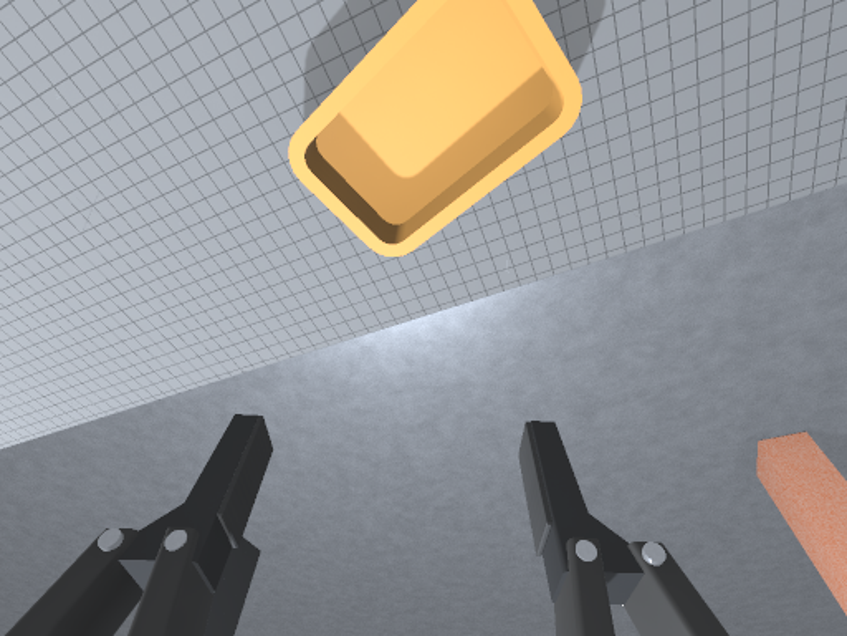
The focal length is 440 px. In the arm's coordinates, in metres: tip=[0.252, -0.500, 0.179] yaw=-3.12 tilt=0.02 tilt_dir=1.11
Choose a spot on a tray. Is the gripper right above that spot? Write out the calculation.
Tray: pixel (435, 118)
Spot straight below the gripper: (414, 246)
Gap right in the image ≈ 0.010 m
Gap up in the image ≈ 0.065 m
Image right, in the arm's axes = (cos(yaw), sin(yaw)) = (cos(-3.12), sin(-3.12)) = (-1.000, -0.022)
Image up, in the arm's axes = (-sin(yaw), cos(yaw)) = (0.022, -1.000)
Move = gap right * image right + gap up * image up = 0.010 * (-1.000, -0.022) + 0.065 * (0.022, -1.000) = (-0.009, -0.065) m
New position = tip + move = (0.252, -0.500) + (-0.009, -0.065) = (0.243, -0.565) m
Length of the move = sqrt((-0.009)^2 + (-0.065)^2) = 0.066 m
Lined up (within 0.02 m)? 0.066 >= 0.02, so no
